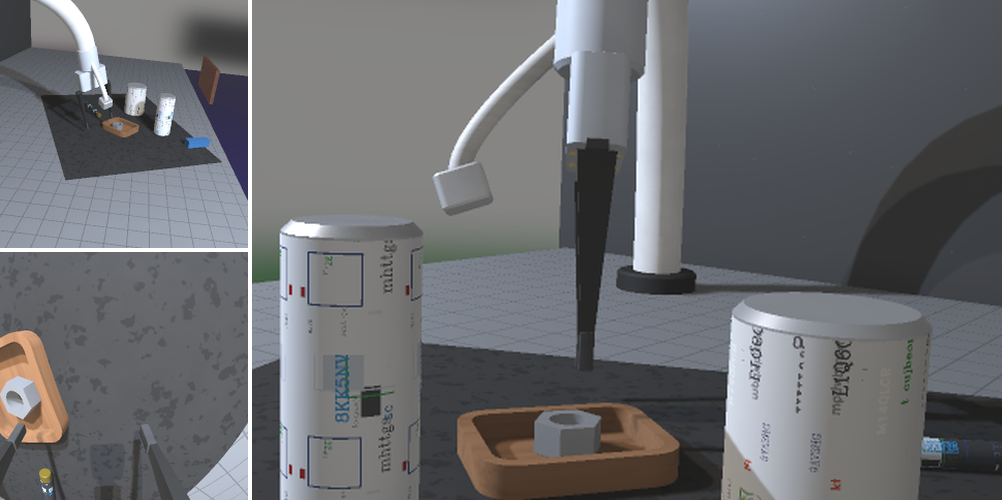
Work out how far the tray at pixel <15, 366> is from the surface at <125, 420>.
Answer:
4 in
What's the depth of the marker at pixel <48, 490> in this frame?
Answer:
7 in
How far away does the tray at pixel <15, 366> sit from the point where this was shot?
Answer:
5 in
